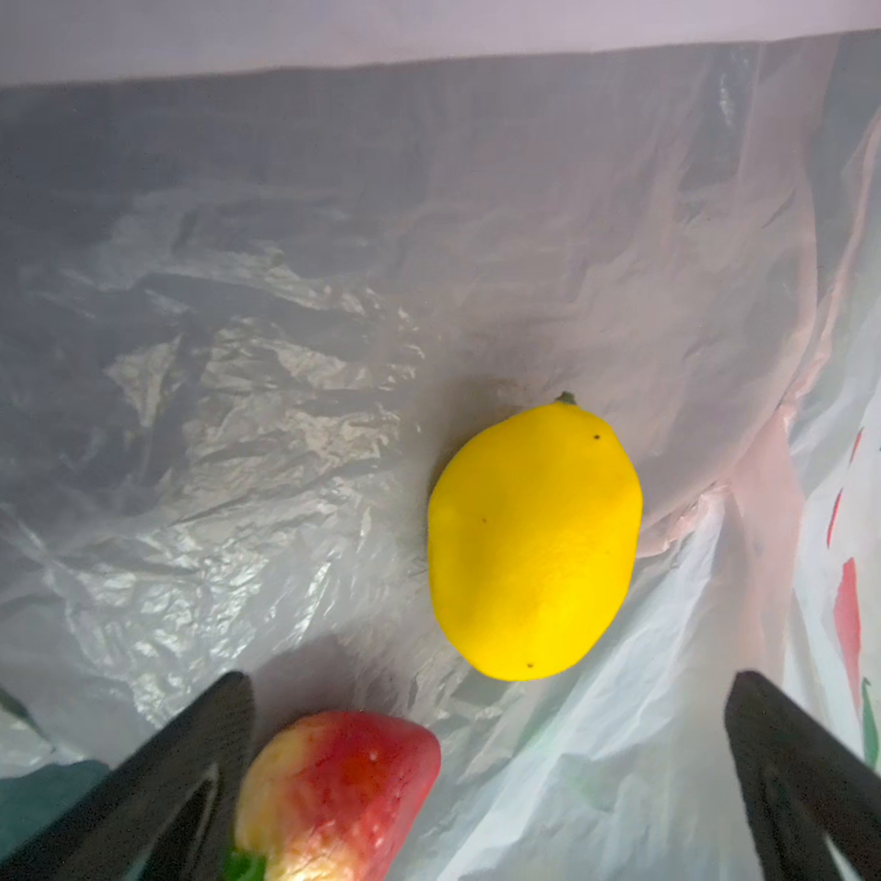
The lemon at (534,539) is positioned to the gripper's right.
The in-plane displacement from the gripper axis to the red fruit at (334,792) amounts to 42 millimeters left and 54 millimeters down.
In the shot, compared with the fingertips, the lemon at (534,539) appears higher.
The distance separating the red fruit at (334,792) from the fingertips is 70 millimeters.
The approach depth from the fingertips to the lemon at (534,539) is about 44 millimeters.
